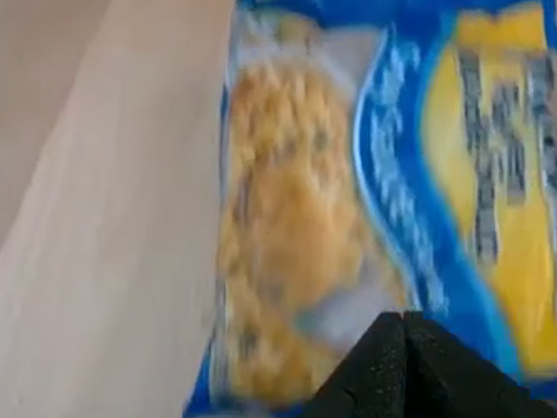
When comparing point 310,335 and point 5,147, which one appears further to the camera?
point 5,147

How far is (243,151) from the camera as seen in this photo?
0.158m

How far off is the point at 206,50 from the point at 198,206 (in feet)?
0.222

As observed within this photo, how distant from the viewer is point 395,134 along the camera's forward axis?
152mm

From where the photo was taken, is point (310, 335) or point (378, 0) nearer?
point (310, 335)

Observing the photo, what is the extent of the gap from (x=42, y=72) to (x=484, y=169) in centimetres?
16.3

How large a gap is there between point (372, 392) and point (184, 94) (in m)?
0.161

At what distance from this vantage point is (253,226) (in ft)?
0.479

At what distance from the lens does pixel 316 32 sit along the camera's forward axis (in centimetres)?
17.4

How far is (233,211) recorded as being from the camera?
5.88 inches

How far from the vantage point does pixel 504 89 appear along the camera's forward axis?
6.24 inches

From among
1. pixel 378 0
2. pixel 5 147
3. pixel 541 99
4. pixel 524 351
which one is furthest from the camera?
pixel 5 147

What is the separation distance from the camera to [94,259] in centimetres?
17.8

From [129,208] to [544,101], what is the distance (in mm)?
136

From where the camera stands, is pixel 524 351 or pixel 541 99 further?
pixel 541 99

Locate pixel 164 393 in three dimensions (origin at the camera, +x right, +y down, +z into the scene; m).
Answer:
(-0.032, 0.053, 0.158)

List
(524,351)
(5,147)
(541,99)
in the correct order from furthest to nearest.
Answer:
(5,147) → (541,99) → (524,351)

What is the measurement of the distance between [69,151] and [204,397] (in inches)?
4.10

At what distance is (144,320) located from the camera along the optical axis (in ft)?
0.551

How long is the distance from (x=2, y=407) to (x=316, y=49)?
138mm

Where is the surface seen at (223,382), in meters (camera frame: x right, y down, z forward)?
(-0.014, 0.044, 0.137)

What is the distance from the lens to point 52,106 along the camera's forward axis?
20.7cm

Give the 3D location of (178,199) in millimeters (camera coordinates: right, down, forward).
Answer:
(-33, -3, 187)
